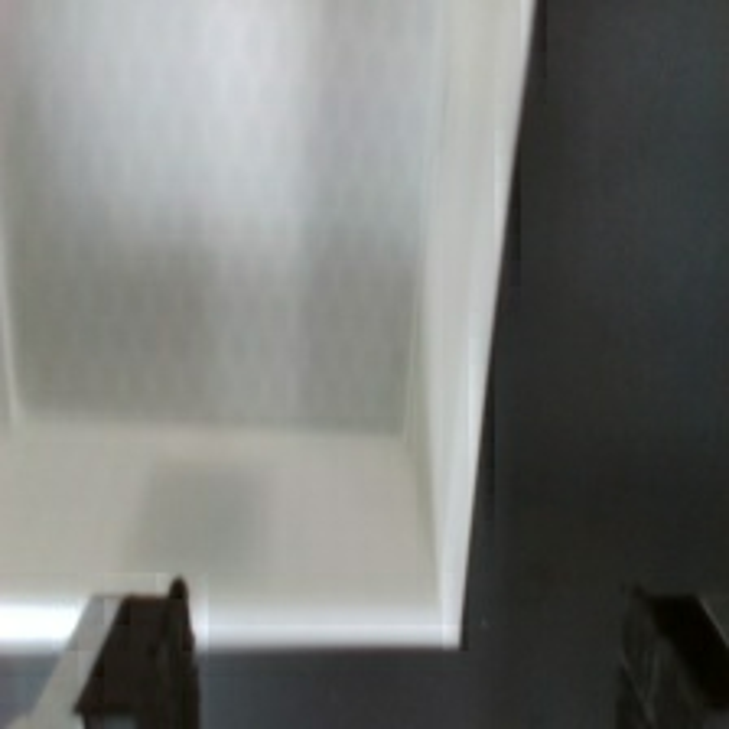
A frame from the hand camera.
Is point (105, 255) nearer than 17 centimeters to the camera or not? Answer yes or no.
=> yes
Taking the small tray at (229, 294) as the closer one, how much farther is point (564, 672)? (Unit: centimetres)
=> about 3.7 centimeters
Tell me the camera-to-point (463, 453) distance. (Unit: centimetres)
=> about 9.5 centimeters
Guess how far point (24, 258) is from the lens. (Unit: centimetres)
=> about 11.9 centimeters
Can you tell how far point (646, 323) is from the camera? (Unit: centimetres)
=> about 13.9 centimeters
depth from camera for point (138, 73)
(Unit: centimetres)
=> about 11.3 centimeters
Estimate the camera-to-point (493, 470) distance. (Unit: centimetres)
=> about 14.4 centimeters
